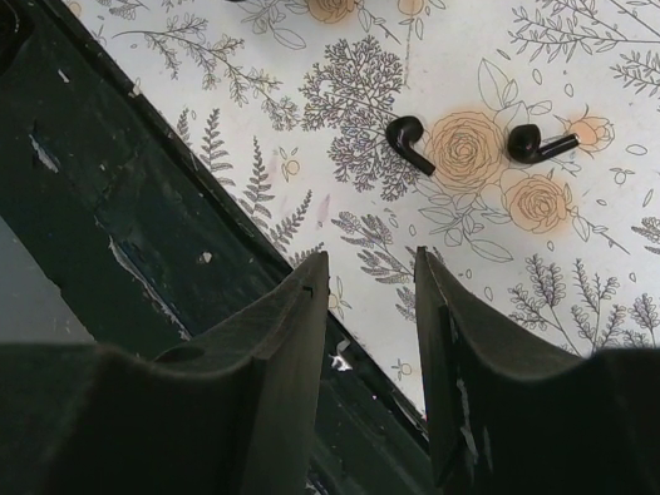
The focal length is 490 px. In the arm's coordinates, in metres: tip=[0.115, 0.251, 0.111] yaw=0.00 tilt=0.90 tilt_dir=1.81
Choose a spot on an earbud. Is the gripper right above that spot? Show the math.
Earbud: pixel (523, 147)
Going straight down, the gripper lands at: (429, 236)
Error right in the image: about 0.045 m
Error up in the image: about 0.042 m
Image right, in the arm's axes = (cos(yaw), sin(yaw)) = (cos(0.00), sin(0.00)) = (1.000, 0.000)
Image up, in the arm's axes = (-sin(yaw), cos(yaw)) = (0.000, 1.000)
Move = error right * image right + error up * image up = 0.045 * (1.000, 0.000) + 0.042 * (0.000, 1.000) = (0.045, 0.042) m
Goal = tip + move = (0.115, 0.251) + (0.045, 0.042) = (0.160, 0.293) m
Distance to move = sqrt(0.045^2 + 0.042^2) = 0.062 m
Lined up (within 0.02 m)? 0.062 >= 0.02, so no
